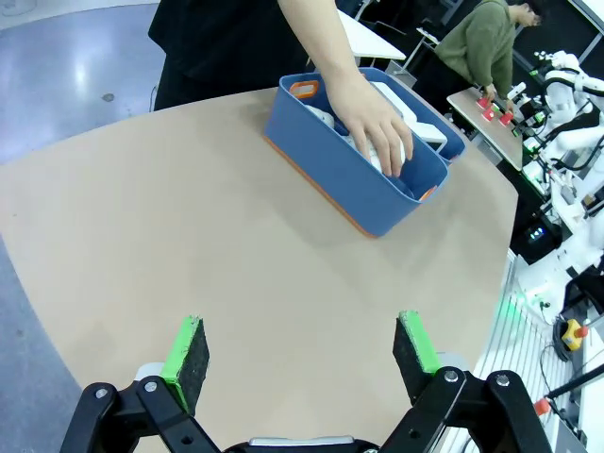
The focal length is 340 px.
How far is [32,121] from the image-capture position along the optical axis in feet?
4.093

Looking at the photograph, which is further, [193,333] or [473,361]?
[473,361]

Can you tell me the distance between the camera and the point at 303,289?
0.389m

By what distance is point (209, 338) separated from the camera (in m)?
0.305

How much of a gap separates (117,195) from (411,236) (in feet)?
1.427

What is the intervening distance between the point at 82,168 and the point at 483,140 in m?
2.155

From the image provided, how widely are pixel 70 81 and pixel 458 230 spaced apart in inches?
79.83

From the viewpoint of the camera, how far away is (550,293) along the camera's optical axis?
82.5 centimetres

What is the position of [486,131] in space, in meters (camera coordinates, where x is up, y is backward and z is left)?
(0.581, -1.735, -1.074)

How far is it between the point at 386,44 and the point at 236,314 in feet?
5.408

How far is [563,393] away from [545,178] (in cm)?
144.9

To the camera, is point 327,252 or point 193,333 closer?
point 193,333

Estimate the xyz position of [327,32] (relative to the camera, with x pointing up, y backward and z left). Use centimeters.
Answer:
(28.1, -42.8, -3.7)

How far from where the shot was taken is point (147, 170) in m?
0.390

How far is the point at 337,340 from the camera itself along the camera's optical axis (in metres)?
0.366

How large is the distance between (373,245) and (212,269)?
0.783 feet

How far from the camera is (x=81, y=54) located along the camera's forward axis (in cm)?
166.6

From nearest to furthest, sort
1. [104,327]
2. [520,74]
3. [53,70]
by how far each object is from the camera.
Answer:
1. [104,327]
2. [53,70]
3. [520,74]

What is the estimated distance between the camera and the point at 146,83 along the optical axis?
1767 millimetres

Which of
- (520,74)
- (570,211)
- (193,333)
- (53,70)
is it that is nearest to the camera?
(193,333)

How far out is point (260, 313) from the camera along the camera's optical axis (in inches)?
13.60

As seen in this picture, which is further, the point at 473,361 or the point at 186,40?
the point at 186,40

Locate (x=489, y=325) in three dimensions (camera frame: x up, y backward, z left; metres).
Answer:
(-0.155, -0.496, -0.312)
